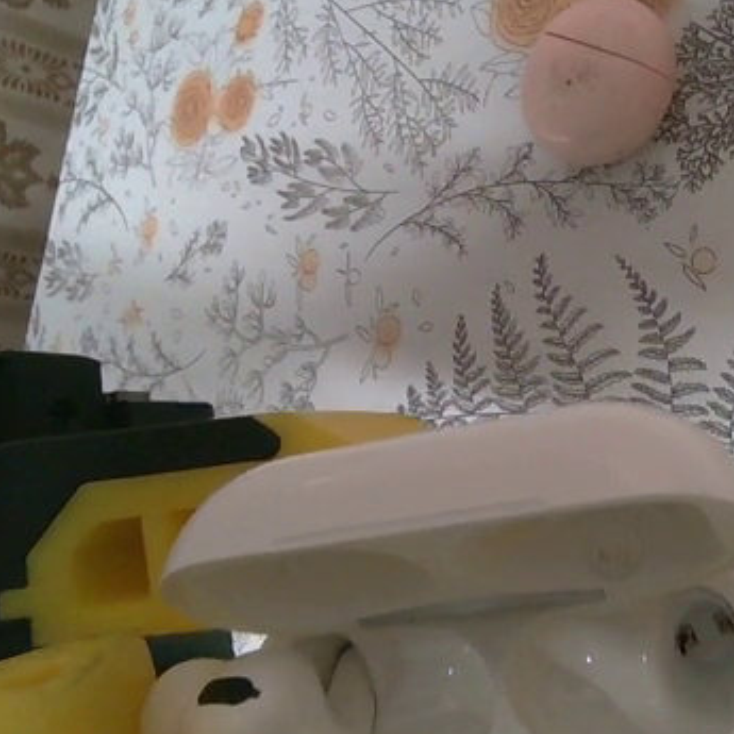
Which side, right or left, should the arm veer to deliberately nudge the white charging case seen at (488, 586)?
right
To centre the round pinkish disc in the frame, would a right or left pan of the camera help?
right
